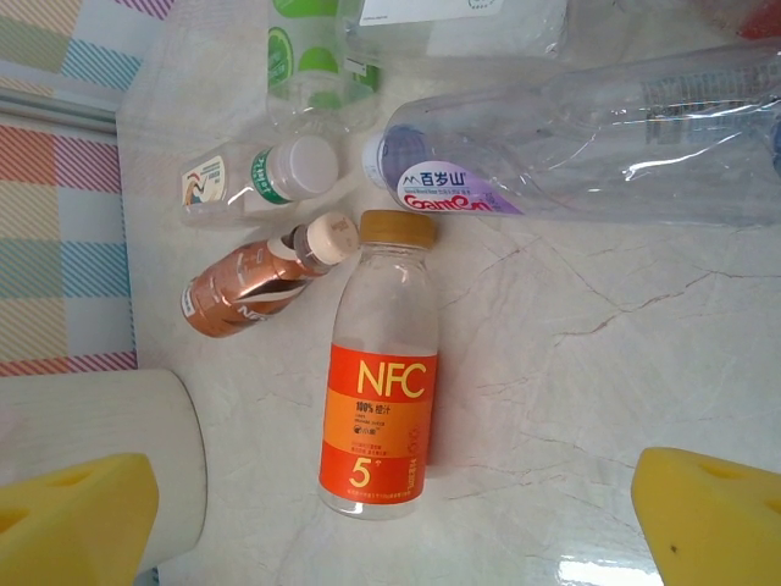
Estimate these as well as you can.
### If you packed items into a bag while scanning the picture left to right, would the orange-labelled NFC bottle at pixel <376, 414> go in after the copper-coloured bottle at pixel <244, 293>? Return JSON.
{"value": "yes"}

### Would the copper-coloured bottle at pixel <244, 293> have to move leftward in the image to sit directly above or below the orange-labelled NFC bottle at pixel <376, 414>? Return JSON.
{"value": "no"}

